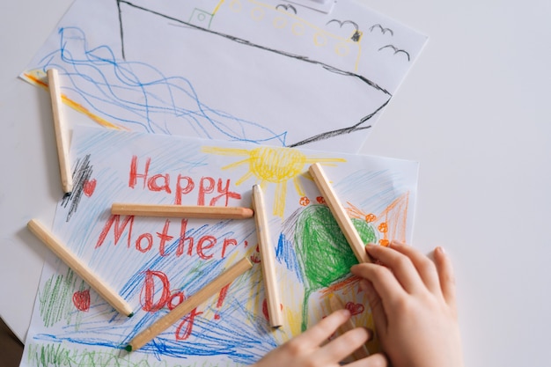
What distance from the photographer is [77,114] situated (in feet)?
1.92

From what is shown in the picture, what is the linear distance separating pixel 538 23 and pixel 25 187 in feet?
2.35

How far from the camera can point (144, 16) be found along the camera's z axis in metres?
0.62

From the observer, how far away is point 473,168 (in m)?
0.60

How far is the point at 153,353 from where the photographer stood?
1.72 feet

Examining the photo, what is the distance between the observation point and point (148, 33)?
0.61 meters

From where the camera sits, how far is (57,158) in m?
0.57

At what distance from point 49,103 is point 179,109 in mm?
161

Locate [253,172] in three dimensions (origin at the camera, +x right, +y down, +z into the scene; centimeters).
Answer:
(-3, -1, 57)

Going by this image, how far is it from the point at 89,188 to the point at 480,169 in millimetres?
486

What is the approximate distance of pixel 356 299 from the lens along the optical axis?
1.81ft

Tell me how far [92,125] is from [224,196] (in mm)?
185

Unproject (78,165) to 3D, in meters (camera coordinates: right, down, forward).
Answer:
(-0.24, -0.02, 0.56)

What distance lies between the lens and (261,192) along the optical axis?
1.86 feet

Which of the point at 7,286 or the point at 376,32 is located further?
the point at 376,32

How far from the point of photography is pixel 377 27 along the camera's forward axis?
637mm

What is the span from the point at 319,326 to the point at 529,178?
13.1 inches

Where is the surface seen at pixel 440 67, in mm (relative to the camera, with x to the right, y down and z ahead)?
(223, -157, 634)

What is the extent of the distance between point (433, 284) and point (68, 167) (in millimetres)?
450

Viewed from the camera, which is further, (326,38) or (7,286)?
(326,38)
